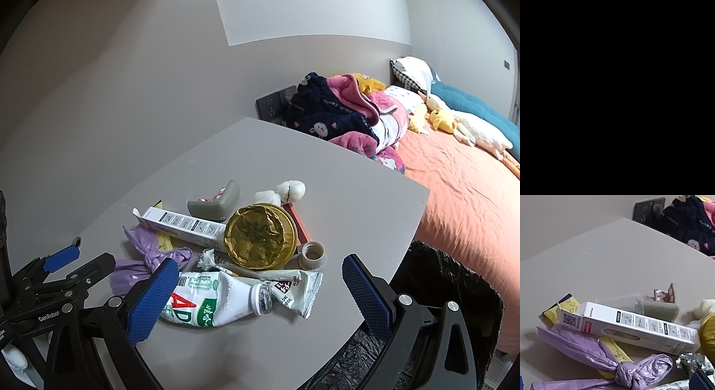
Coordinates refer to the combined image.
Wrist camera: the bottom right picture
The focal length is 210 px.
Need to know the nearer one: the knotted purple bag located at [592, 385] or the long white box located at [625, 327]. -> the knotted purple bag
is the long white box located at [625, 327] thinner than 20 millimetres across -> no
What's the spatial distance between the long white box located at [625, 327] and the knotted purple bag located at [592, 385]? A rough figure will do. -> 7 centimetres
